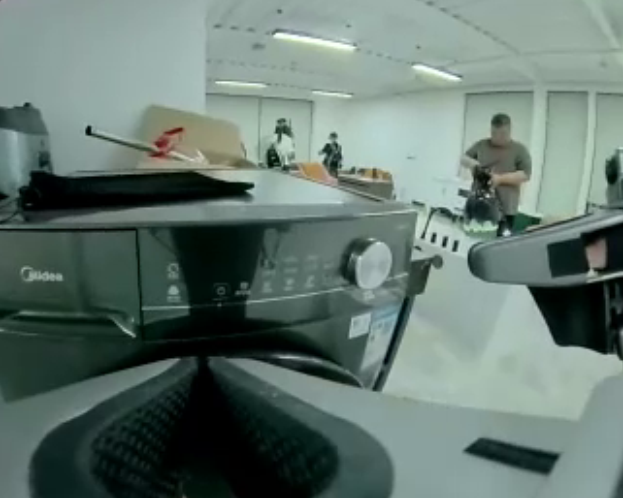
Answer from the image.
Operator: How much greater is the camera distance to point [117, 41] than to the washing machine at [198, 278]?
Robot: 0.875m.
